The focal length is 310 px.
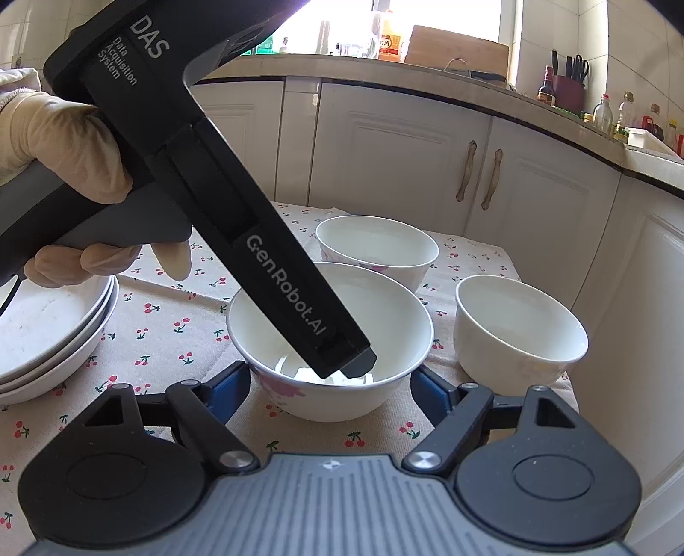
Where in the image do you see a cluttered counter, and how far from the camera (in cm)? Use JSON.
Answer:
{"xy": [342, 69], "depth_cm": 53.0}

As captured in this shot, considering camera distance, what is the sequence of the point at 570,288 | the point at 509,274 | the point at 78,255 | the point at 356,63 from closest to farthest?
the point at 78,255 < the point at 509,274 < the point at 356,63 < the point at 570,288

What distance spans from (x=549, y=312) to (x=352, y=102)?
0.590 metres

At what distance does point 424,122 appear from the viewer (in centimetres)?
58.7

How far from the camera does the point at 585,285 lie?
64.4 cm

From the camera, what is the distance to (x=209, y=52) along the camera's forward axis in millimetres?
72

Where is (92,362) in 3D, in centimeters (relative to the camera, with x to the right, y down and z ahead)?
(-17.3, 4.9, 17.9)

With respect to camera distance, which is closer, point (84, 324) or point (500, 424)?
point (500, 424)

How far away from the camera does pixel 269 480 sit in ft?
0.166

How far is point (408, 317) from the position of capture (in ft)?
0.560

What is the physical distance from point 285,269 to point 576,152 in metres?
0.771

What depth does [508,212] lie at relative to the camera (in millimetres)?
629

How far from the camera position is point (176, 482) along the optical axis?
0.151 feet

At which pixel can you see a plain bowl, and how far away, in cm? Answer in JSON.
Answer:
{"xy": [520, 334], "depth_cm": 23.2}

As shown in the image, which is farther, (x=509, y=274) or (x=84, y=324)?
(x=509, y=274)

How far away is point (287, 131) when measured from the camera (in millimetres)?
665

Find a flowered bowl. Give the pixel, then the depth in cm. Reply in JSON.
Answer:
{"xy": [376, 248], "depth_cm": 31.9}

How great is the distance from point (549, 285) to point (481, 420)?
0.803 metres

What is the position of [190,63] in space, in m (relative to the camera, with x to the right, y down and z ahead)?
(-0.041, -0.067, 0.067)

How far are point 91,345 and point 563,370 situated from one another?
0.301 meters
